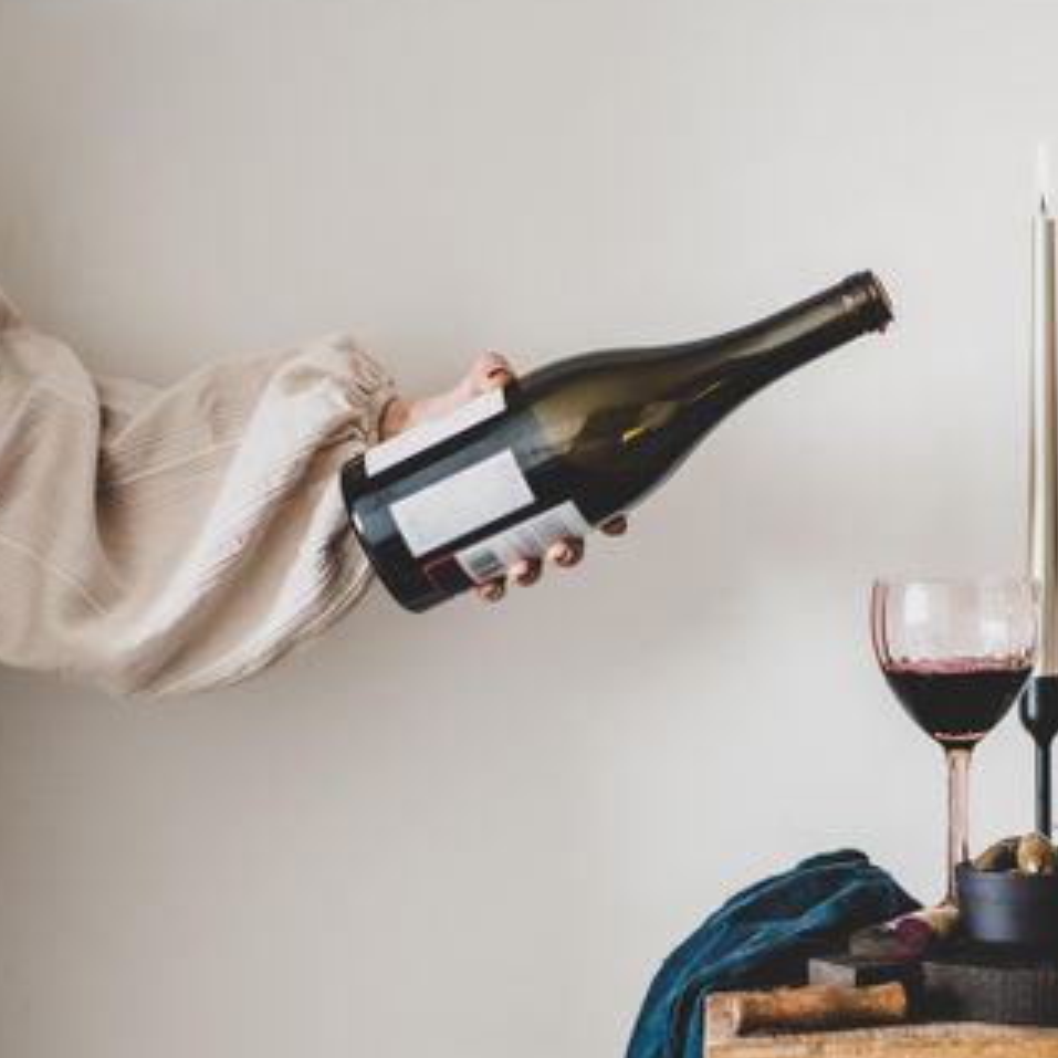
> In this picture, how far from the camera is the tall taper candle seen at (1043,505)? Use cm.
185 centimetres
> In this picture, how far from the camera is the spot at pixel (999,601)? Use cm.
176 centimetres
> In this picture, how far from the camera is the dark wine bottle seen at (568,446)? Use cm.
183 centimetres
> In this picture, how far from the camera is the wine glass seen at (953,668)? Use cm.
176 centimetres
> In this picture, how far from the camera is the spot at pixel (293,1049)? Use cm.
206 centimetres
